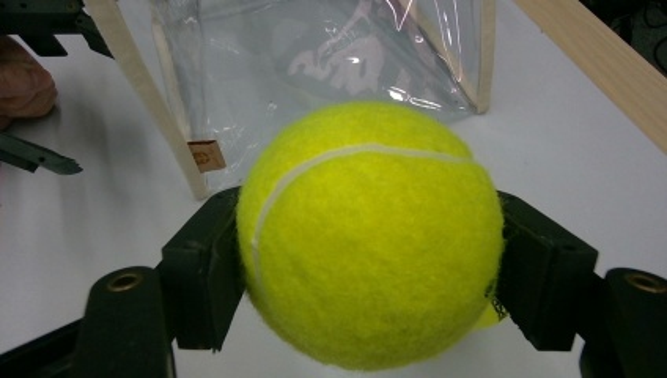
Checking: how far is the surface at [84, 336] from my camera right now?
5.2 centimetres
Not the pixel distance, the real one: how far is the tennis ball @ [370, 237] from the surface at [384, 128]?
2.5 centimetres
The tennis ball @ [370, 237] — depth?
6.7 centimetres
